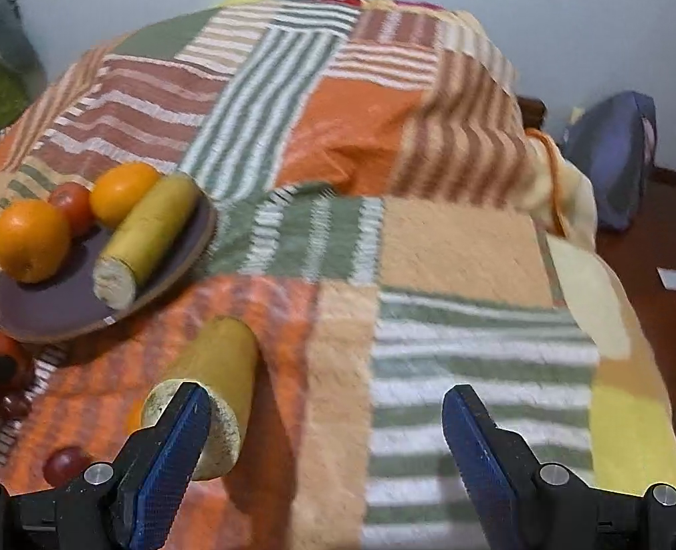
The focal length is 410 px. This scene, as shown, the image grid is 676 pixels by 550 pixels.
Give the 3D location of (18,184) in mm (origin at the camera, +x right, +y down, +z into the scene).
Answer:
(-317, -94, 315)

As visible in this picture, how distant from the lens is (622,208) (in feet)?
3.49

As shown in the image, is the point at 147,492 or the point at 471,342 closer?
the point at 147,492

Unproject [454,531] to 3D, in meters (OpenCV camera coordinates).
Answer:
(0.051, 0.110, 0.148)

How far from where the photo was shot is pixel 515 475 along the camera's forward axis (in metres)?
0.07

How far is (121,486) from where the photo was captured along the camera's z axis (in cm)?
6.3

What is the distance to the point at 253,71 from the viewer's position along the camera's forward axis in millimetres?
431

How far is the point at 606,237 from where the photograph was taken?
1110mm

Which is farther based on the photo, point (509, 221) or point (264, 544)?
point (509, 221)

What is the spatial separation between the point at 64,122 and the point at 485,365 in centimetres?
48.5

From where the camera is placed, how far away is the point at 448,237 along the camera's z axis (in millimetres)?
277

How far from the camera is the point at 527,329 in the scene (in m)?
0.23

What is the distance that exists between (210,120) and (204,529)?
377 mm

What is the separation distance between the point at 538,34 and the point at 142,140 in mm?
1212

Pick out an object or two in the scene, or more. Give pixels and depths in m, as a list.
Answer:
- plate (69, 309): 0.242 m

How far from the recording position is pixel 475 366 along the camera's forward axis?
0.20 metres

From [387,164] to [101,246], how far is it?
24.4 centimetres

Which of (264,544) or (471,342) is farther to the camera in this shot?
(471,342)
